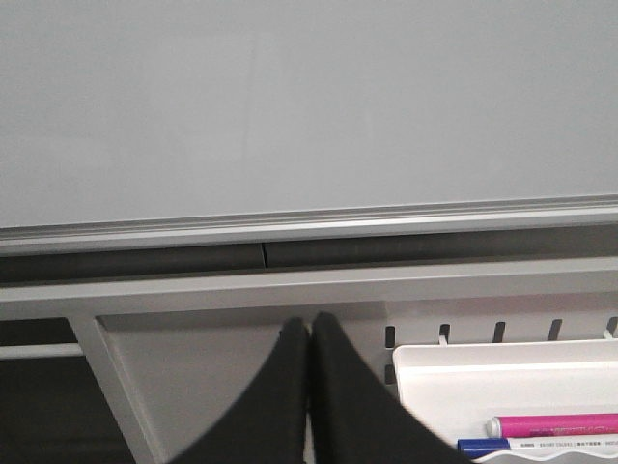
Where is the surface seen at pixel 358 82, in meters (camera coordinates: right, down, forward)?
(0.025, -0.075, 0.255)

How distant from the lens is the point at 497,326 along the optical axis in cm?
36.2

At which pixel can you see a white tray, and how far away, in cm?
[425,367], 36.6 cm

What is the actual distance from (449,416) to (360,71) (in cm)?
24.5

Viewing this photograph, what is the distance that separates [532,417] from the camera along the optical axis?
1.087 ft

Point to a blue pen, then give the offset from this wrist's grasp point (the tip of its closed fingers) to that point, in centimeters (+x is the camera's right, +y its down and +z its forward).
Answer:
[488, 447], offset (11.4, 11.6, 19.6)

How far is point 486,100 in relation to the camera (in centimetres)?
26.0

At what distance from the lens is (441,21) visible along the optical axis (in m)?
0.240

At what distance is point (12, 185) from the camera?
0.284m

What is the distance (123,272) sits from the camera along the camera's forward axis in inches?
13.10

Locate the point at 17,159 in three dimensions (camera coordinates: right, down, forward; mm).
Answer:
(-170, -36, 275)

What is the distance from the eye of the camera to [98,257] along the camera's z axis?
1.048ft

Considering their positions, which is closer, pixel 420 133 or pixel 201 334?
pixel 420 133

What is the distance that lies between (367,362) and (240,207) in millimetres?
174

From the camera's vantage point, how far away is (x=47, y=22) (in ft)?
0.777

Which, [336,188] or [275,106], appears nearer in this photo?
[275,106]

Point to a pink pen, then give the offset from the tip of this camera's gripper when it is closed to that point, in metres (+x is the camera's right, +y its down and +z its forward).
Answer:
(556,426), offset (0.165, 0.107, 0.207)

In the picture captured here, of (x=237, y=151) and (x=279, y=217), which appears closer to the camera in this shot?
(x=237, y=151)

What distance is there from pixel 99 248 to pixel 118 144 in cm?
7.4

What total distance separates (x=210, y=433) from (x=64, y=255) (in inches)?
11.47
